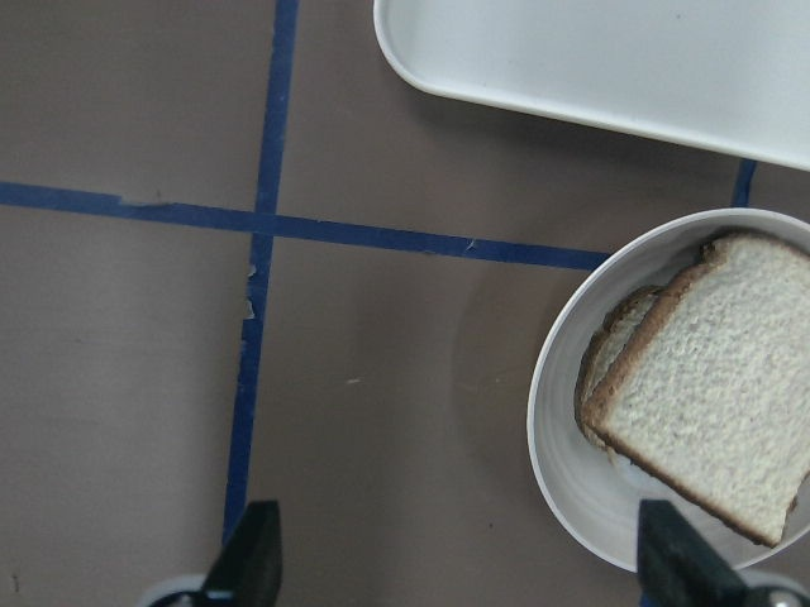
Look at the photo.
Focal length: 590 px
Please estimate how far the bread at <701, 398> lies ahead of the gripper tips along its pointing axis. ~0.107 m
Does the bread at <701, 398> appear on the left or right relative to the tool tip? right
